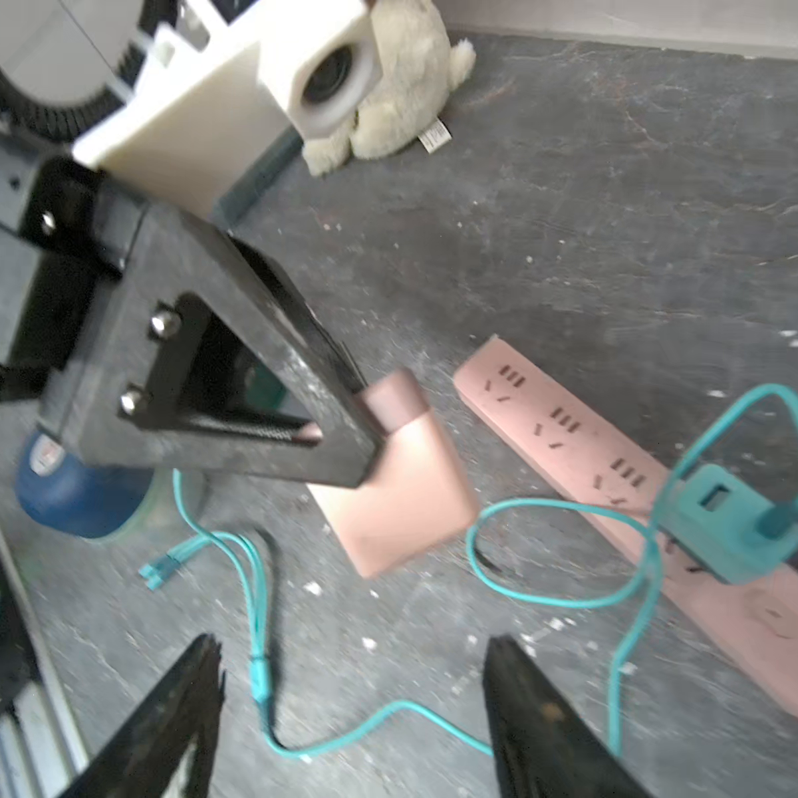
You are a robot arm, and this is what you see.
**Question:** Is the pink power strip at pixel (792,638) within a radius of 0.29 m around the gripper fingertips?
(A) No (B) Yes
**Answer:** B

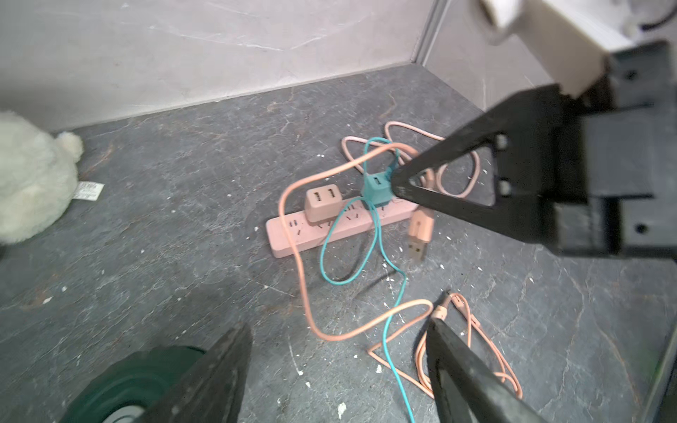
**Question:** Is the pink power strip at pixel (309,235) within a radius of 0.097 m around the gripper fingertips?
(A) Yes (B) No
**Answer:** B

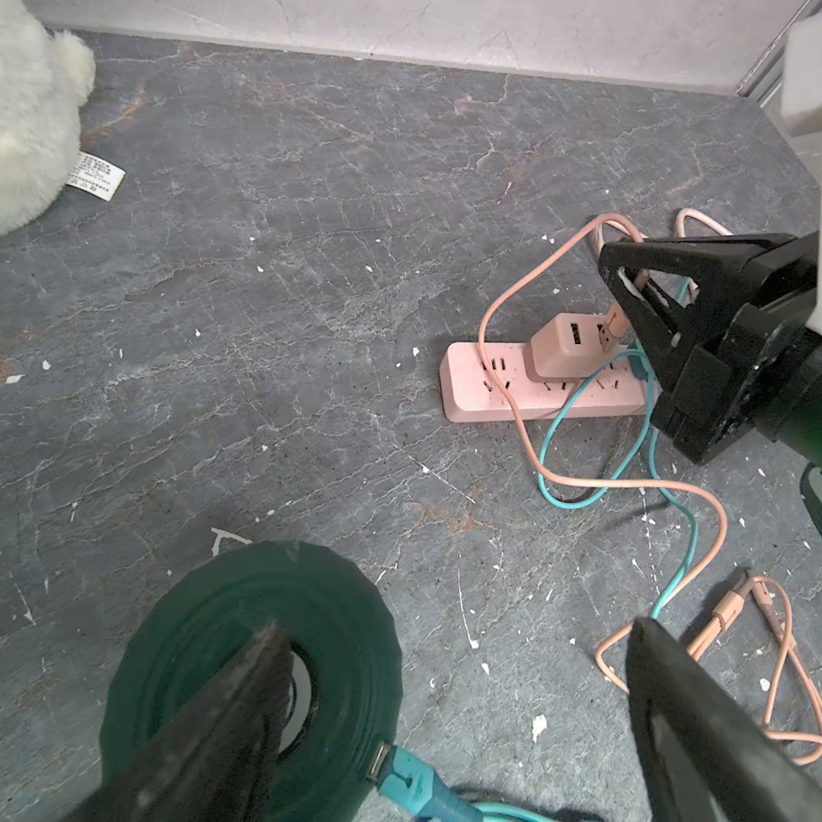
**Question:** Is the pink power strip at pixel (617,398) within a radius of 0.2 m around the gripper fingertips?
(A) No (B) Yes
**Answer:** A

